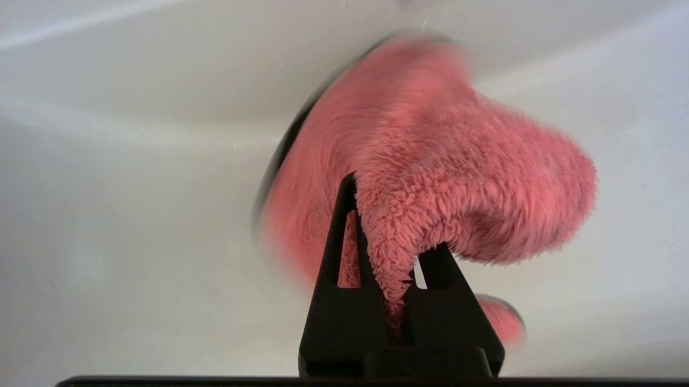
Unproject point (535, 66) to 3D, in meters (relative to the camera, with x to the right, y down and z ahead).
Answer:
(0.132, -0.092, 0.241)

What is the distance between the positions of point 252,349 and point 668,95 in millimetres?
328

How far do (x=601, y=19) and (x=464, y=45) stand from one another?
96 mm

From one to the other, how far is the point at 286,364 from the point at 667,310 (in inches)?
9.79

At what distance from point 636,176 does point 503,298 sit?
119 millimetres

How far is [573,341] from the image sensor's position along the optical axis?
222mm

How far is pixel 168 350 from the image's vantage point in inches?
9.42

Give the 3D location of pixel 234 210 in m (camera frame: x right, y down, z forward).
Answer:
(-0.080, 0.008, 0.254)

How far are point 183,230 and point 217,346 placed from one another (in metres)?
0.087

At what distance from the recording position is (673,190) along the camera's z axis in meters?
0.224

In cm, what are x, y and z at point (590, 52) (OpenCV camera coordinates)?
(16.9, -10.1, 23.7)

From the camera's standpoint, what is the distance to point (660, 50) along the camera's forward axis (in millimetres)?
231

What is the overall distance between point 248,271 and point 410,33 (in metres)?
0.202

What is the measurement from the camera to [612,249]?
0.226 m

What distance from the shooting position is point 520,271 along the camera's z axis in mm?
232

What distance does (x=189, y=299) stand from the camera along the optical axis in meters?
0.247

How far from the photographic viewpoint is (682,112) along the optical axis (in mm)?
227

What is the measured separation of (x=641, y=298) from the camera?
0.724 feet
